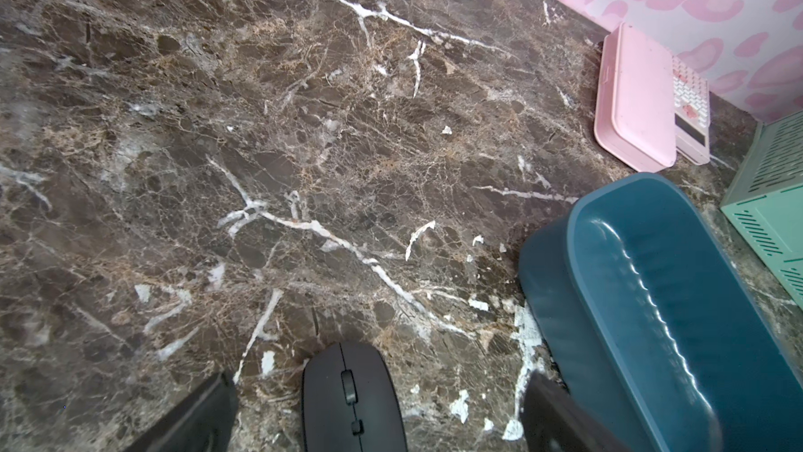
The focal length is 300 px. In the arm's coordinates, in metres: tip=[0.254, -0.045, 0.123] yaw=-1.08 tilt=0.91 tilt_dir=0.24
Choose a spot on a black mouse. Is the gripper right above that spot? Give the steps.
Black mouse: at (355, 445)
Where the gripper would land: (328, 372)
Error right in the image ~ 0.016 m
Error up in the image ~ -0.034 m
Image right, in the arm's axes = (cos(yaw), sin(yaw)) = (cos(-1.08), sin(-1.08)) = (0.471, -0.882)
Image up, in the arm's axes = (-sin(yaw), cos(yaw)) = (0.882, 0.471)
Move = error right * image right + error up * image up = 0.016 * (0.471, -0.882) + (-0.034) * (0.882, 0.471) = (-0.022, -0.030) m
New position = tip + move = (0.254, -0.045) + (-0.022, -0.030) = (0.232, -0.075) m
Length of the move = sqrt((-0.022)**2 + (-0.030)**2) = 0.037 m
Lined up (within 0.02 m)? 0.037 >= 0.02, so no
